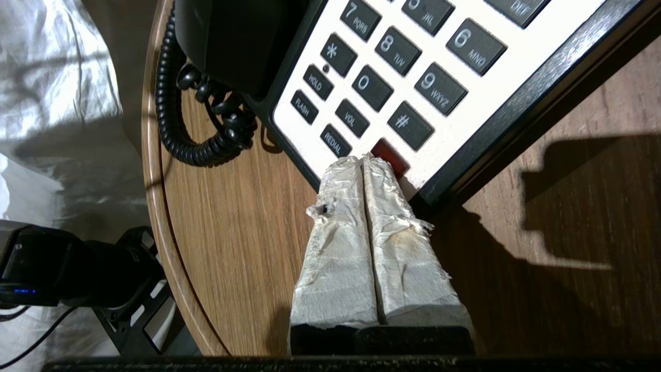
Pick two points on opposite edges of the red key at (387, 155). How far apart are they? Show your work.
True size: about 1.5 cm
Edges: (376, 144), (405, 173)
Size in the image = sqrt((405 - 376)^2 + (173 - 144)^2) = 41 px
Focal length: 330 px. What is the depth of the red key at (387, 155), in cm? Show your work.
Depth = focal length * true size / size in the image = 330 * 1.5 / 41 = 12.1 cm
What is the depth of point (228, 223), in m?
0.236
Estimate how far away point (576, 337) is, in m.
0.123
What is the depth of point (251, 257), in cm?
22.4
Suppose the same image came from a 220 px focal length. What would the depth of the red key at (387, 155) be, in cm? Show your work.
Depth = focal length * true size / size in the image = 220 * 1.5 / 41 = 8.0 cm
